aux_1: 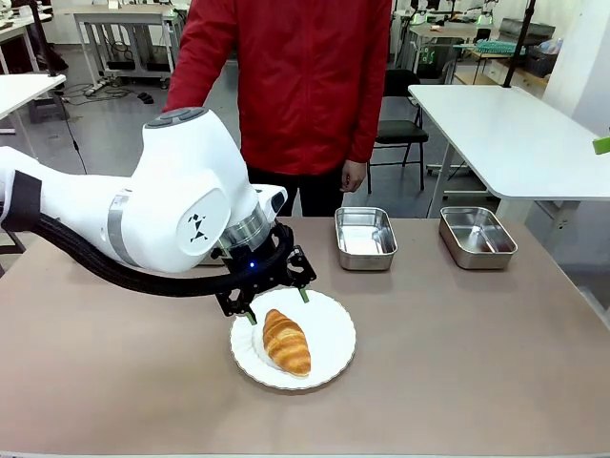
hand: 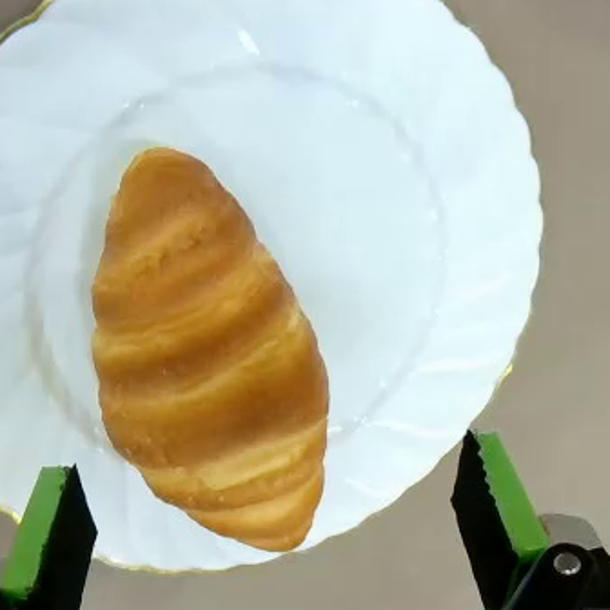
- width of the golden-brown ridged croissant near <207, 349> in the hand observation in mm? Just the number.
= 66
